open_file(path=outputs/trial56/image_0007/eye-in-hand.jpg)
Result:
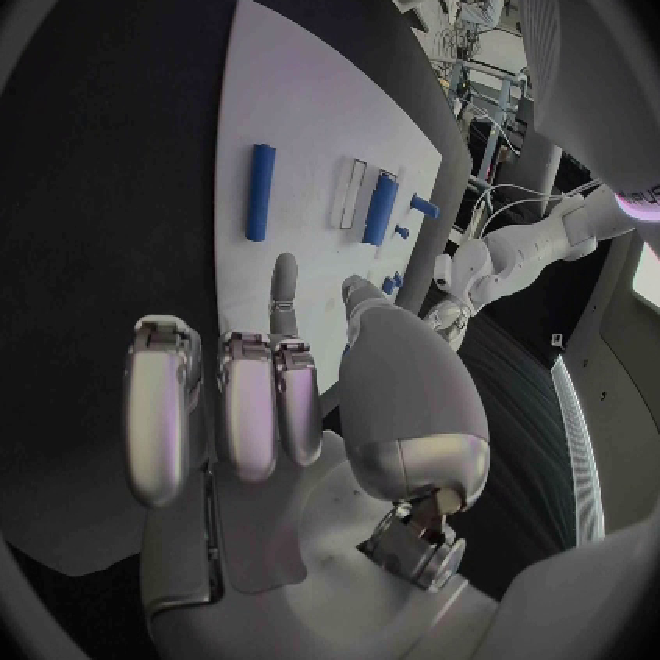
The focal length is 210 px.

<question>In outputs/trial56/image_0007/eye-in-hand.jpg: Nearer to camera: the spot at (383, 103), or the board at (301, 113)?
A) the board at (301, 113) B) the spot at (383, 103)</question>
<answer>A) the board at (301, 113)</answer>
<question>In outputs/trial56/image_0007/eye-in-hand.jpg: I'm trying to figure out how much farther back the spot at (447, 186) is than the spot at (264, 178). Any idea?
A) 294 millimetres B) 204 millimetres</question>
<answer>A) 294 millimetres</answer>
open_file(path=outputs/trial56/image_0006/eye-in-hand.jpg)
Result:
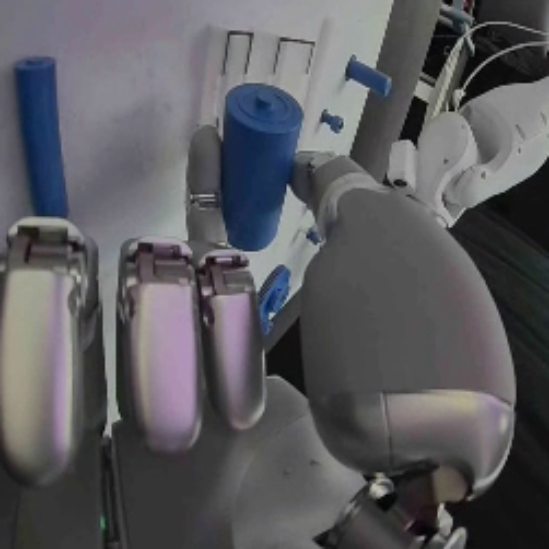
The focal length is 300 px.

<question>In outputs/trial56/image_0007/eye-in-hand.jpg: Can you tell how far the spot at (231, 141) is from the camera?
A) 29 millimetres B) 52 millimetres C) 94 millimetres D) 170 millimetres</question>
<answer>C) 94 millimetres</answer>
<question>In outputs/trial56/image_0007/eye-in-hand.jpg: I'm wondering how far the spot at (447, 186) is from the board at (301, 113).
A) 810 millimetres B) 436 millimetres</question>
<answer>B) 436 millimetres</answer>
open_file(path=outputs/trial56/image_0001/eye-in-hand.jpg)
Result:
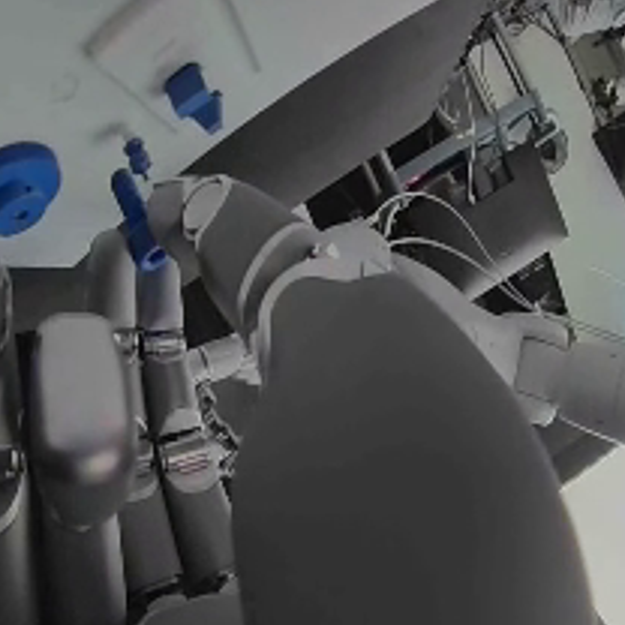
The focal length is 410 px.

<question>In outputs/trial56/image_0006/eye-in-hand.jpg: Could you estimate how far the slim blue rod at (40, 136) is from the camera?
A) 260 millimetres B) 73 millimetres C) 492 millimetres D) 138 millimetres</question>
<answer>B) 73 millimetres</answer>
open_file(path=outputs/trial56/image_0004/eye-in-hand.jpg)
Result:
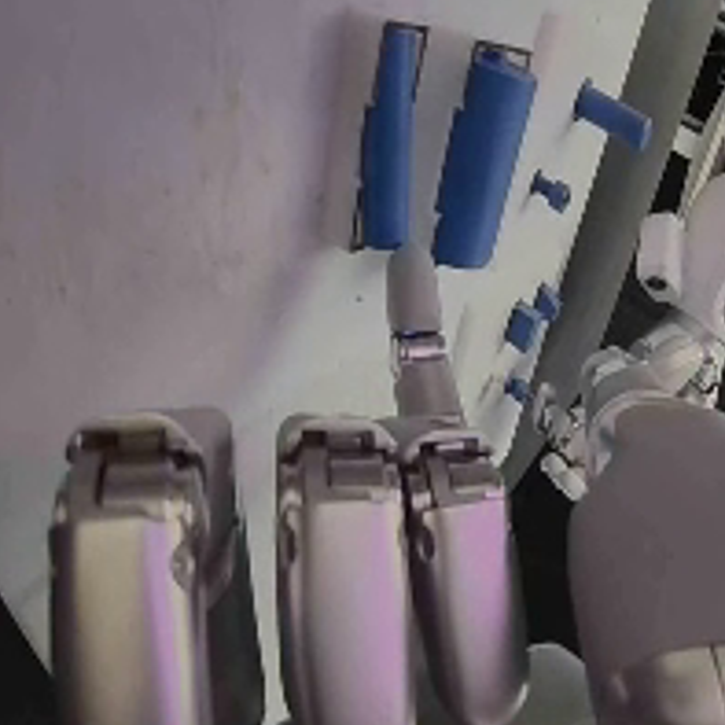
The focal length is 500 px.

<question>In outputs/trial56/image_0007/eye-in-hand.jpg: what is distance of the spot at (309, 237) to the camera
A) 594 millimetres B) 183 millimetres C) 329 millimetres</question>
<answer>B) 183 millimetres</answer>
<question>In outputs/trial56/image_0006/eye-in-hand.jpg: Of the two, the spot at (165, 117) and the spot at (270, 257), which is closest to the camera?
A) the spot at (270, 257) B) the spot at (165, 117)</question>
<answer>B) the spot at (165, 117)</answer>
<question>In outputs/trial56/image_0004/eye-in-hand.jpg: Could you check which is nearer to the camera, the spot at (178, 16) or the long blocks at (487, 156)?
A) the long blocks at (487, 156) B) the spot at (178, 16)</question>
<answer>B) the spot at (178, 16)</answer>
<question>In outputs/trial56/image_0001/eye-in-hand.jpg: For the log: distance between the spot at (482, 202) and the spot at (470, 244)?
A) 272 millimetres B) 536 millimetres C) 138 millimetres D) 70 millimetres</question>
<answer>C) 138 millimetres</answer>
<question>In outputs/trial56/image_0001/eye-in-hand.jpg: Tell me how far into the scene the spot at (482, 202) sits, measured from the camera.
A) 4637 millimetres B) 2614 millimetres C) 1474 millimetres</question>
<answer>C) 1474 millimetres</answer>
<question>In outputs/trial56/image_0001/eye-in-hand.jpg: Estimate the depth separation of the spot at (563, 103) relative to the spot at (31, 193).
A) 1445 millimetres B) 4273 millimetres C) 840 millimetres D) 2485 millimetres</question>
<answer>D) 2485 millimetres</answer>
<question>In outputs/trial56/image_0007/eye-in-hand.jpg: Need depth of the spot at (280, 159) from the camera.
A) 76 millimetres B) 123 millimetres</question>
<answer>B) 123 millimetres</answer>
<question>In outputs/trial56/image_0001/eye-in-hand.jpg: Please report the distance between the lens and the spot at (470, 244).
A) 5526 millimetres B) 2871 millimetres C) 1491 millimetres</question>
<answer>C) 1491 millimetres</answer>
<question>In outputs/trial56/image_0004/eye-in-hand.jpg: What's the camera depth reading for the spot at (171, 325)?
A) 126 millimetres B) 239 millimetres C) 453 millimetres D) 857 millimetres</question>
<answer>A) 126 millimetres</answer>
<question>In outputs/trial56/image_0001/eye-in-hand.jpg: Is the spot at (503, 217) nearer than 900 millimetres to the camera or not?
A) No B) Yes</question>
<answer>A) No</answer>
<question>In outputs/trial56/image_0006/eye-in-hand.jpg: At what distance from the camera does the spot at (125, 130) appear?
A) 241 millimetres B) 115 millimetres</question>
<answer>B) 115 millimetres</answer>
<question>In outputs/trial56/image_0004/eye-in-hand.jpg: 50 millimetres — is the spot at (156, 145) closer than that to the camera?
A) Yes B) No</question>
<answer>B) No</answer>
